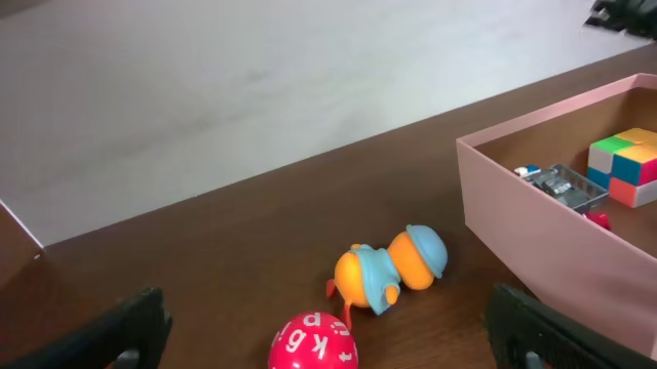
In this picture, how far from the camera is the spot at pixel [592, 277]? Tell me briefly.
Answer: The range from the camera to the spot at pixel [592, 277] is 19cm.
In this picture, how far from the camera is the spot at pixel [310, 72]? Tell me briefly.
Answer: The range from the camera to the spot at pixel [310, 72] is 57cm.
In this picture, how far from the camera is the spot at pixel [260, 90]? Tell me briefly.
Answer: The range from the camera to the spot at pixel [260, 90] is 57cm.
In this picture, how far from the camera is the spot at pixel [247, 314]? Tell me briefly.
Answer: The range from the camera to the spot at pixel [247, 314] is 34cm.
In this picture, how far from the camera is the spot at pixel [601, 89]? Tell me briefly.
Answer: The range from the camera to the spot at pixel [601, 89] is 32cm.
In this picture, how far from the camera is the spot at pixel [137, 183]? Tell me briefly.
Answer: The range from the camera to the spot at pixel [137, 183] is 61cm.
